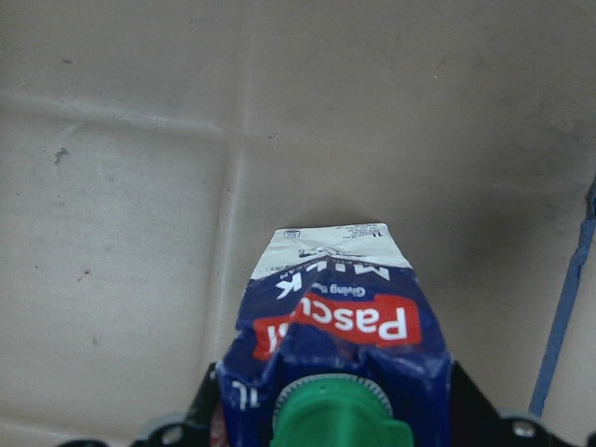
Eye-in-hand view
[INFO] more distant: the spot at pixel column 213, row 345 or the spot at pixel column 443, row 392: the spot at pixel column 213, row 345
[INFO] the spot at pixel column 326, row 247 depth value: 24.3 cm
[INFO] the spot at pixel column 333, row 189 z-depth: 28.6 cm
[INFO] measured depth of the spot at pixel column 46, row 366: 32.0 cm
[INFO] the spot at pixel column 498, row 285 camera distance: 29.1 cm
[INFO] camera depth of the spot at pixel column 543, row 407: 30.5 cm
